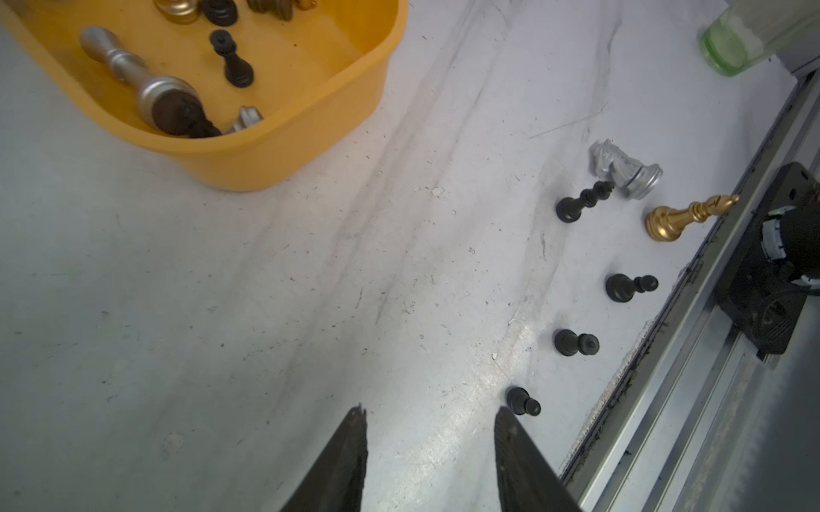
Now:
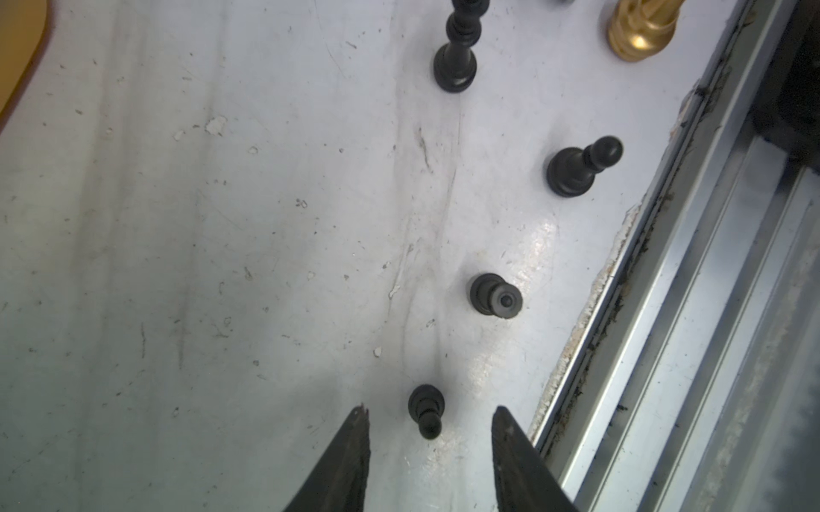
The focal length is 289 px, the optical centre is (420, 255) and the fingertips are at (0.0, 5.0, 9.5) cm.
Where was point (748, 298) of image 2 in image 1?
[707, 402]
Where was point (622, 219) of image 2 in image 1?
[643, 325]
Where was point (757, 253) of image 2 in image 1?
[713, 376]
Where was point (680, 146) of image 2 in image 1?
[672, 296]
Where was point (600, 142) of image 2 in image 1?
[646, 277]
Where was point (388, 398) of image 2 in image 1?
[493, 388]
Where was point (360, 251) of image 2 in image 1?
[498, 290]
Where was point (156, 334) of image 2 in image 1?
[368, 297]
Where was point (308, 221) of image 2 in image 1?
[473, 261]
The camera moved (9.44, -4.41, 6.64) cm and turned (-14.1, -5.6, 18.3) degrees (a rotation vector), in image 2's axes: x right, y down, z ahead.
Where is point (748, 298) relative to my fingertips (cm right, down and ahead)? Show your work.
Same point in image 1: (707, 402)
Lens distortion: small, but non-square pixels can throw off triangulation
Estimated depth ≈ 13.8 cm
Right of the camera ≈ 15.7 cm
Down from the camera ≈ 1.9 cm
From the fingertips = (right, down, depth) - fingertips = (15.7, 1.9, 13.8) - (0.0, 5.0, 9.5) = (15.7, -3.1, 4.3) cm
Is that point where the fingertips would close? no
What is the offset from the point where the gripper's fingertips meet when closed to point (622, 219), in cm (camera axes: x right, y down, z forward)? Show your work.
Same point in image 1: (643, 325)
Lens distortion: small
With the camera's turn undone = (643, 325) rotated by (14.1, 5.6, -18.3) degrees = (692, 172)
Disparity in x = 692 - 622 = 70 px
Pixels from centre = 692 - 420 = 272 px
Depth = (focal length * move right - pixels from centre * move ahead) / disparity = (289 * 9.44 - 272 * 6.64) / 70 = (2728.16 - 1806.08) / 70 = 922.08 / 70 = 13.2 cm
Right of the camera = (x - centre x) * depth / focal length = (622 - 420) * 13.2 / 289 = 9.2 cm
Down from the camera = (y - centre y) * depth / focal length = (219 - 255) * 13.2 / 289 = -1.6 cm
From the fingertips = (right, down, depth) - fingertips = (9.2, -1.6, 13.2) - (0.0, 5.0, 9.5) = (9.2, -6.6, 3.7) cm
Is that point where the fingertips would close? no
